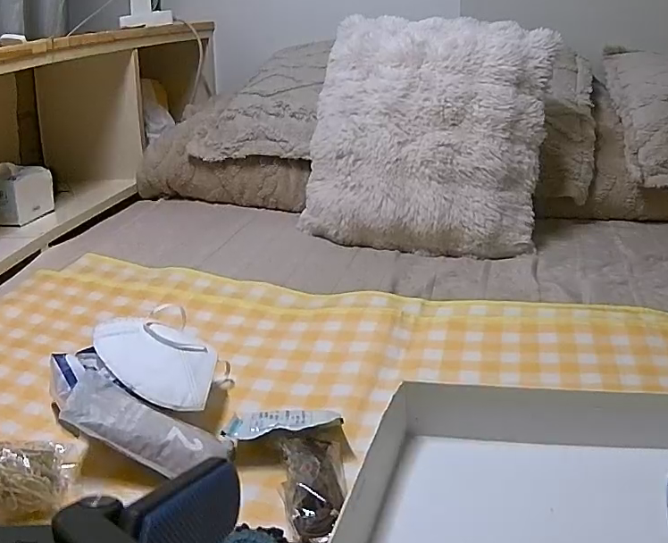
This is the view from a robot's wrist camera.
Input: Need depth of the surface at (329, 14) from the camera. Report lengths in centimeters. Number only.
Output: 138.2
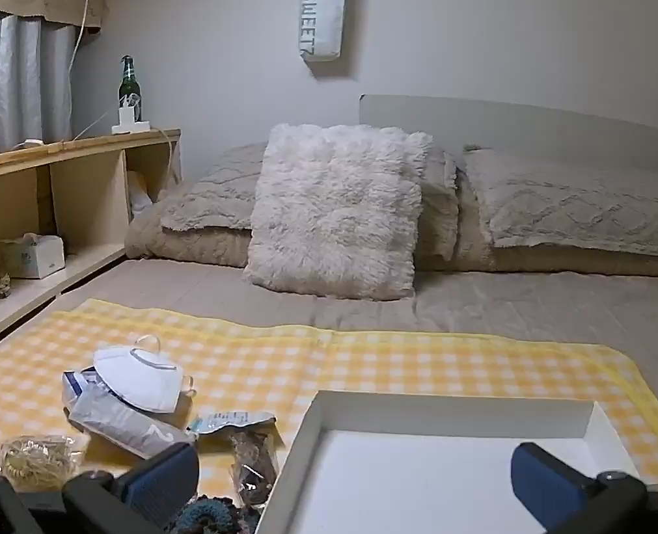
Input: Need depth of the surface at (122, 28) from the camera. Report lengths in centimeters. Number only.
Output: 135.1
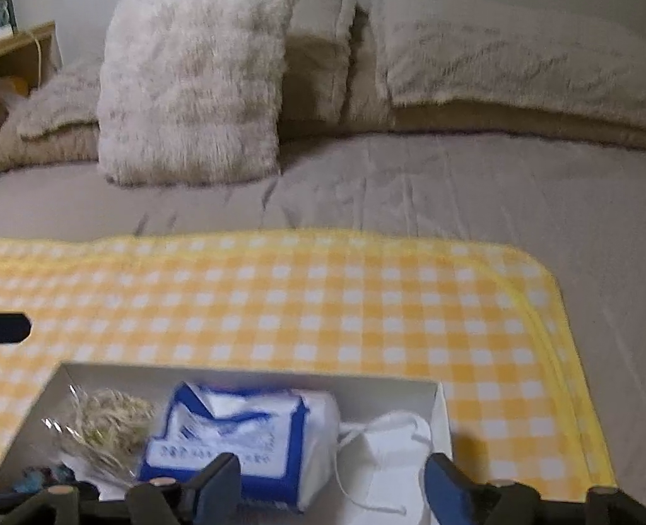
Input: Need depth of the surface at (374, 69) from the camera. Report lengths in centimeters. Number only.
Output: 82.5
